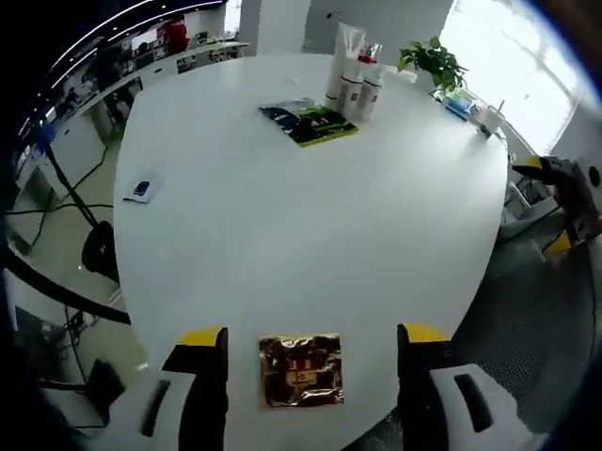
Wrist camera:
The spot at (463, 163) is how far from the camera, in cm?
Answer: ~32.4 centimetres
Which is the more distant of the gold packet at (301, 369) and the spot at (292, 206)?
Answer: the spot at (292, 206)
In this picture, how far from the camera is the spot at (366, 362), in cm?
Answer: ~12.6 centimetres
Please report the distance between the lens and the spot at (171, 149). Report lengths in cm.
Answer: ~21.1 centimetres
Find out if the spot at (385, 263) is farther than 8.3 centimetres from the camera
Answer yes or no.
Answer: yes
